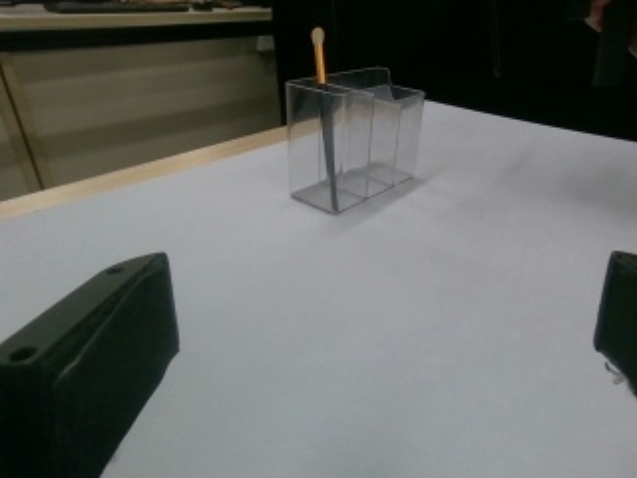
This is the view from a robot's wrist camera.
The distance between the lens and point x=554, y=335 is 24 cm.
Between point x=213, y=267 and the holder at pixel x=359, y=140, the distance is 15 cm.
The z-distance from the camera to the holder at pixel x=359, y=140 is 35 cm.
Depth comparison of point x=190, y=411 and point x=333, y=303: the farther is point x=333, y=303.
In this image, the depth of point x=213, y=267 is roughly 30 cm.
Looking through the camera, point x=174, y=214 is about 37 cm away.
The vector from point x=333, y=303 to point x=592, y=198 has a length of 30 cm.
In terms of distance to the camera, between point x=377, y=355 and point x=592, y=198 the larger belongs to point x=592, y=198.
